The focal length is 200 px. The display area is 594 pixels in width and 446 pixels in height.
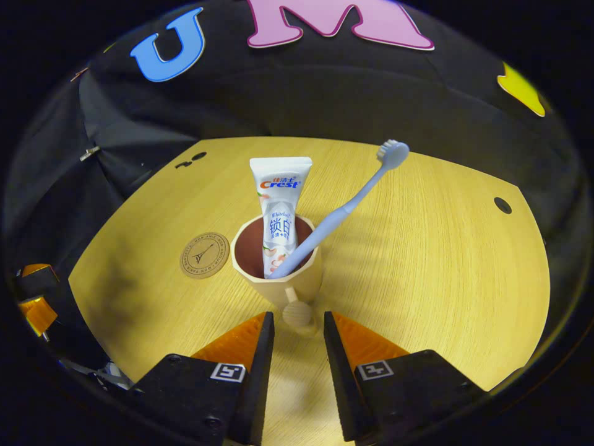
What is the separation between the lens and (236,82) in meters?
0.357

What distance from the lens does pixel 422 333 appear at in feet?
0.526

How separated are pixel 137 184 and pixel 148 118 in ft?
1.246

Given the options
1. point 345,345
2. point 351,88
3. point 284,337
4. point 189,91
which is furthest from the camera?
point 189,91

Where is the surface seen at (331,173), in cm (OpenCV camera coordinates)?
(7.0, -11.1, 38.2)

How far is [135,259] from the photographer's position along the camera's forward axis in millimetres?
300

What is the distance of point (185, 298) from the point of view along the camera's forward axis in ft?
0.775

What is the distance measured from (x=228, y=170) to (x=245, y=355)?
0.461 m

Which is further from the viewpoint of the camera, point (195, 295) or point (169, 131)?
point (169, 131)

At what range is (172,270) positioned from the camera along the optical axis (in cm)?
27.3

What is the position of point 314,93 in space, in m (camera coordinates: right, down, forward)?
(0.040, -0.327, 0.356)

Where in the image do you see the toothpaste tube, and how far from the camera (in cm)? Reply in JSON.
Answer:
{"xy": [279, 204], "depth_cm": 16.4}

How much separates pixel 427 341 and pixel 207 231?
374 mm

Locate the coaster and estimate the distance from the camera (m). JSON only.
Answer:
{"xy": [204, 255], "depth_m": 0.285}

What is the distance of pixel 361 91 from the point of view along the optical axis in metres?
0.312

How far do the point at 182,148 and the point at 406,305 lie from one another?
0.876 metres

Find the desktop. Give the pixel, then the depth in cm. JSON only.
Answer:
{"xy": [424, 260], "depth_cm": 22.6}

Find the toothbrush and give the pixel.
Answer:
(342,212)

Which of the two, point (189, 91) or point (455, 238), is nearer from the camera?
point (455, 238)

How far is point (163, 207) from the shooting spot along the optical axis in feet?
1.310

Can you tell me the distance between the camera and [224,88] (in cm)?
38.8

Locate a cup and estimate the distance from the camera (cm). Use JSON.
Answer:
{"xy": [307, 277], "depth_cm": 15.7}
